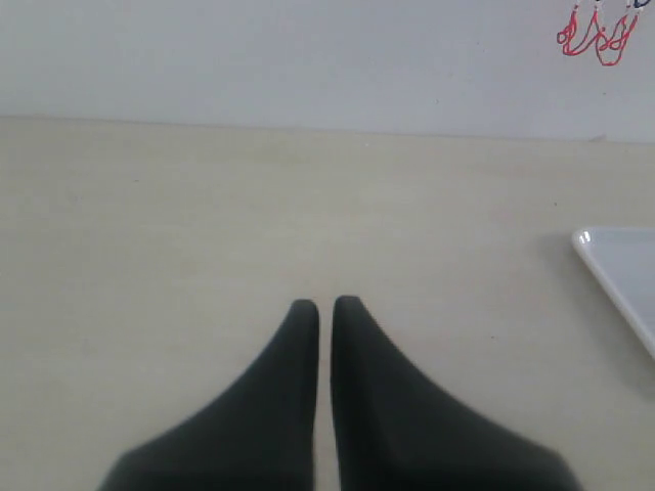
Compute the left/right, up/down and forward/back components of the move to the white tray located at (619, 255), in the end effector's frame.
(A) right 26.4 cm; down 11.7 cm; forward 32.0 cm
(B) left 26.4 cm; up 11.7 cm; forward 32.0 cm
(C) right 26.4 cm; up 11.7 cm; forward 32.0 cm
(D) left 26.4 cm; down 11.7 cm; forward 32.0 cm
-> A
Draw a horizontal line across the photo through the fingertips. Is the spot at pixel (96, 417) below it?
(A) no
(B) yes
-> B
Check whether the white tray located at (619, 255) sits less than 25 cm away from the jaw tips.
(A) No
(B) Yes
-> A
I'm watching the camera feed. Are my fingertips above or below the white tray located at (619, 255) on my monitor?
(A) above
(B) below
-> B
